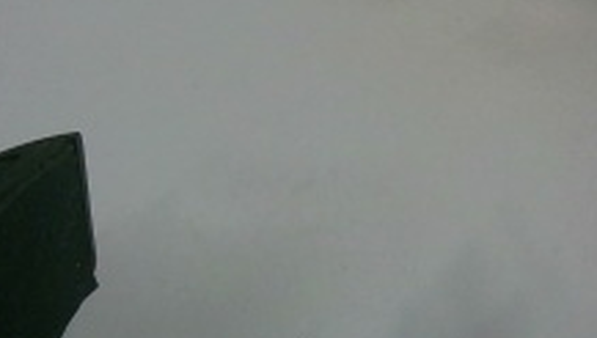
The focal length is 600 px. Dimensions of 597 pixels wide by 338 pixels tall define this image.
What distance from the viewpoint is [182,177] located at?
17.5cm

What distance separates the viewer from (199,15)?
226mm

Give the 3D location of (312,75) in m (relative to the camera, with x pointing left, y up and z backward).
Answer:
(-0.005, 0.033, -0.212)

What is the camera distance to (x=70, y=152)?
3.26 inches

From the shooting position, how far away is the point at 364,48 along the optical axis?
0.226 m

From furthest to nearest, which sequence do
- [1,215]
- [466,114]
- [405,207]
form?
[466,114], [405,207], [1,215]

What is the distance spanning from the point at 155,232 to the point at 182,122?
42mm

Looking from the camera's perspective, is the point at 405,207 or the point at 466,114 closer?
the point at 405,207

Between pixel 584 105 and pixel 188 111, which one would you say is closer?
pixel 188 111

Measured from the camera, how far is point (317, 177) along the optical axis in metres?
0.182

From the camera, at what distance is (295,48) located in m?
0.220

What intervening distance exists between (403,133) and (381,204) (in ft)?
0.106

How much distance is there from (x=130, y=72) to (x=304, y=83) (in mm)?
58

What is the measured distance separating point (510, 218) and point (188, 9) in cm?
13.9

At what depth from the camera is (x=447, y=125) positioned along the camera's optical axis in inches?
8.04

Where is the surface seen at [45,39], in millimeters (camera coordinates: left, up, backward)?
(86, 44, -205)

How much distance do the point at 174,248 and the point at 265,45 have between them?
0.091m

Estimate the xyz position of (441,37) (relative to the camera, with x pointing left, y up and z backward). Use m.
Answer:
(-0.058, 0.054, -0.237)

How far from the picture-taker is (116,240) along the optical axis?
0.159 meters

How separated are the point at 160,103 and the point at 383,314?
0.096 metres

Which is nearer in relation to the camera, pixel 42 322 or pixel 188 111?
pixel 42 322

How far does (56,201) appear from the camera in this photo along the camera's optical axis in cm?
8.0

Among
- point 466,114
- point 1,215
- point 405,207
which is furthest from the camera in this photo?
point 466,114
